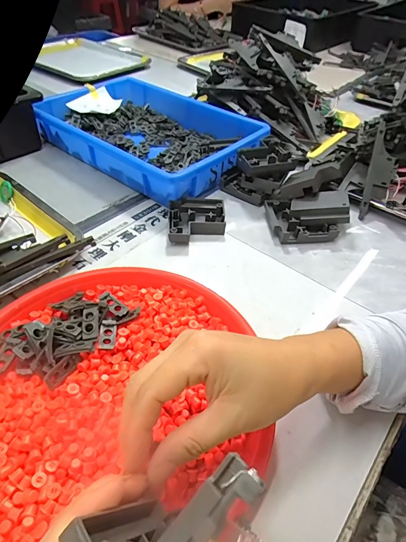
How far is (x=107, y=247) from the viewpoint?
43.8 centimetres

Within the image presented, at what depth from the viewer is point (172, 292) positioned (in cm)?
35.4

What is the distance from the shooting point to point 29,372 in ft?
0.903

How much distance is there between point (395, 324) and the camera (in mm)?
265

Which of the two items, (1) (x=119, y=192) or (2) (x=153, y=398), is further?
(1) (x=119, y=192)

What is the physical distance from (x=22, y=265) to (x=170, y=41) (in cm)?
110.4

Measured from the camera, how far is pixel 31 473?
234 mm

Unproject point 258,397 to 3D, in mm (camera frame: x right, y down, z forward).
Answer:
(30, 68, 186)

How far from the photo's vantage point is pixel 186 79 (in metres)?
0.942

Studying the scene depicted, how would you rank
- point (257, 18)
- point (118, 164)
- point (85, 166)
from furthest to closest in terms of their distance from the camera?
point (257, 18) → point (85, 166) → point (118, 164)

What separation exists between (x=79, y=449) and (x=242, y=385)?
14.0cm

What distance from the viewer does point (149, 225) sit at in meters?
0.473

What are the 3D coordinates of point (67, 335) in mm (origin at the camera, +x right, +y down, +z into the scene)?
(-116, 55, 297)

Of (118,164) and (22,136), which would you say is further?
(22,136)

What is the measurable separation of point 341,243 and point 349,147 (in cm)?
17.6

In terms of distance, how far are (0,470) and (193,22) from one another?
1327mm

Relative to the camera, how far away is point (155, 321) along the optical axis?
0.330 metres

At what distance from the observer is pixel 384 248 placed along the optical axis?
0.454 meters

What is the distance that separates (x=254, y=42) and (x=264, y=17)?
0.679m

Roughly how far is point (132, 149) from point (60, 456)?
0.501m

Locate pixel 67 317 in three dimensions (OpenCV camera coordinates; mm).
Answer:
(-129, 44, 329)

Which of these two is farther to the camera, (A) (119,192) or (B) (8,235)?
(A) (119,192)

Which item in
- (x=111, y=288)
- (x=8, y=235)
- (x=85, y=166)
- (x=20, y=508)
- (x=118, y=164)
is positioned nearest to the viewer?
(x=20, y=508)
